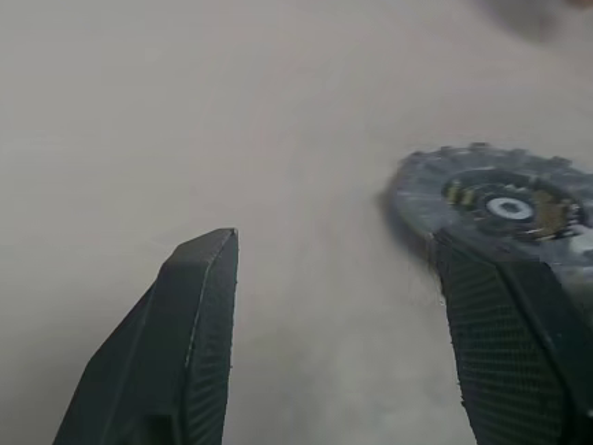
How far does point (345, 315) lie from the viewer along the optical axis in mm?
157

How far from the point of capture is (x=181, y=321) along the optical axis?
0.070 meters

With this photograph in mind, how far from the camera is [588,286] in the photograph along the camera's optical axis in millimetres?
162

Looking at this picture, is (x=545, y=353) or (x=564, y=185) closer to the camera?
(x=545, y=353)

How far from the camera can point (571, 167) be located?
0.213m

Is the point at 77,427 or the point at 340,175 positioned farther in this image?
the point at 340,175

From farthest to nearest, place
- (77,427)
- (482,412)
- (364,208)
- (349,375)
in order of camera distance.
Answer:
(364,208)
(349,375)
(482,412)
(77,427)

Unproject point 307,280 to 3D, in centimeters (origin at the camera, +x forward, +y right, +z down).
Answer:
(16.4, 0.3, 1.7)

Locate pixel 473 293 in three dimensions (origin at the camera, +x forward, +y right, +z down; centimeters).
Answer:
(8.6, 2.7, 1.1)

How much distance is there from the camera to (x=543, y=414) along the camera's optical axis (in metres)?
0.066

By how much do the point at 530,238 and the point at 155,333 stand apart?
0.467 feet

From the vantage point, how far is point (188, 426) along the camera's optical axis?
0.064 meters

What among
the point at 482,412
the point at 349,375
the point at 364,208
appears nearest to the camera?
the point at 482,412

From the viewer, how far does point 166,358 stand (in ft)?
0.214

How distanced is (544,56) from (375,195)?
0.199 meters

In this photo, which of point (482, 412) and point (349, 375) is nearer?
point (482, 412)

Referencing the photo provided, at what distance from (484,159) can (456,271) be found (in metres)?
0.134

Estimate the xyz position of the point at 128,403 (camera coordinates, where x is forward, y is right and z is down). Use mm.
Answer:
(61, -19, 20)

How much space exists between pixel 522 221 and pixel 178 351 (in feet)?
0.495

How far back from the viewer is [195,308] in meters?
0.071

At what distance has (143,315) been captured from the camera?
72 mm

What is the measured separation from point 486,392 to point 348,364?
0.221 feet
